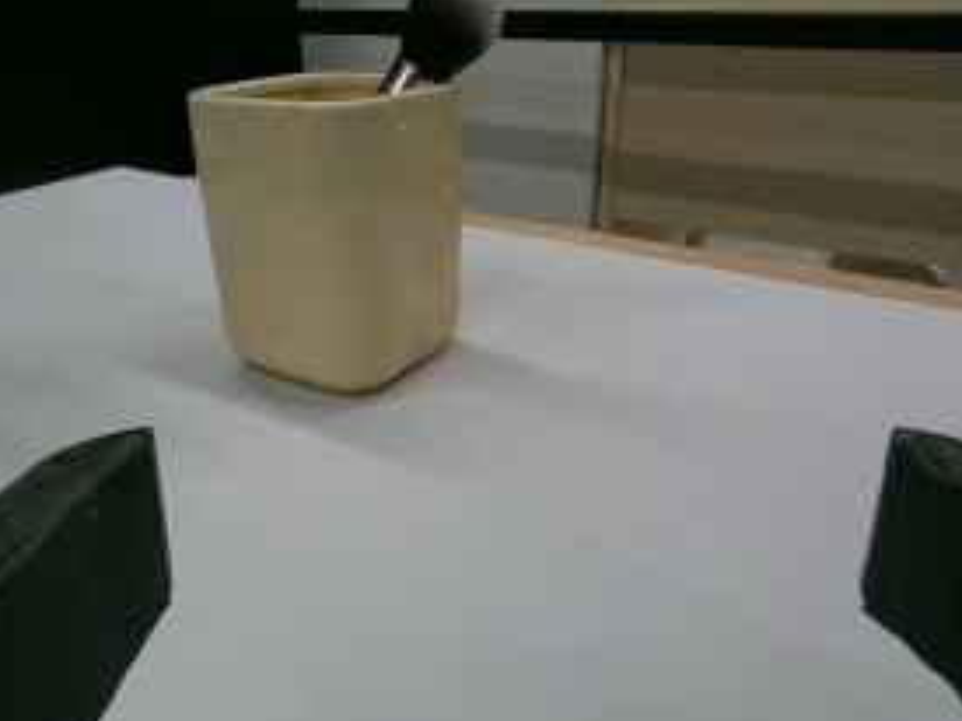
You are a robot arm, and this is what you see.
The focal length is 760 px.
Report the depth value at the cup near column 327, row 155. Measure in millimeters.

249

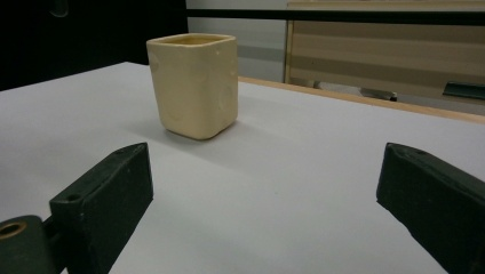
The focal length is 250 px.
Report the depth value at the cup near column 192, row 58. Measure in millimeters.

242

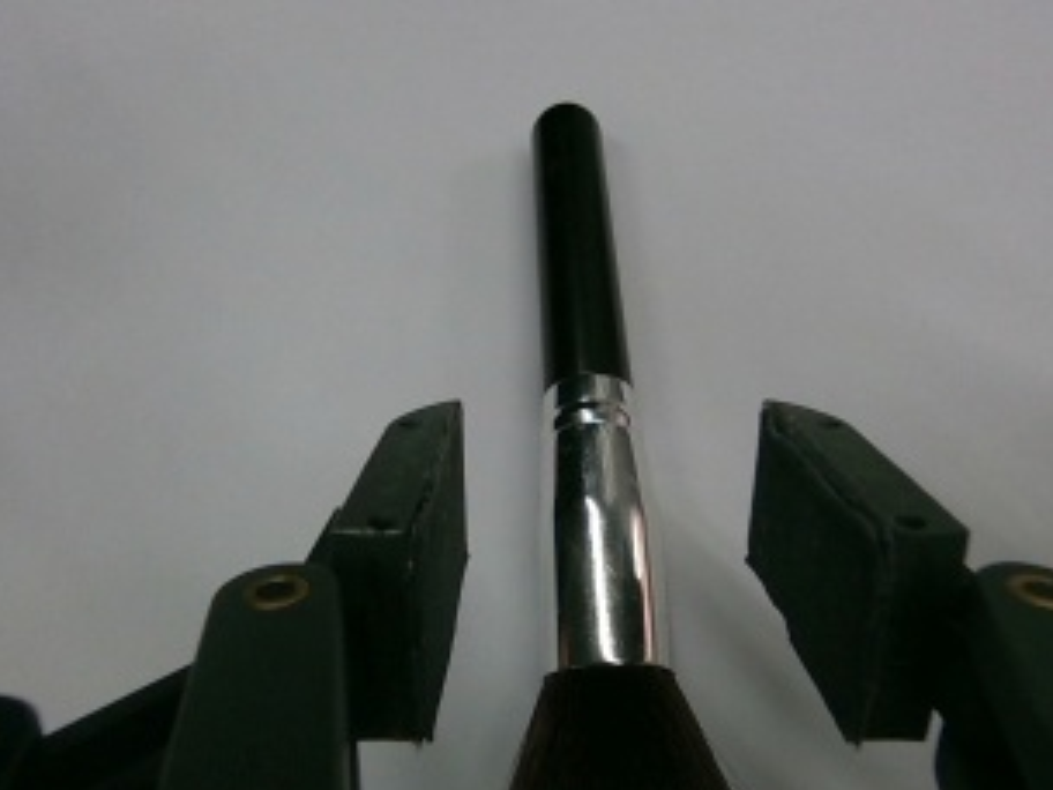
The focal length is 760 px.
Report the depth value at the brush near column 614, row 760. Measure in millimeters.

98

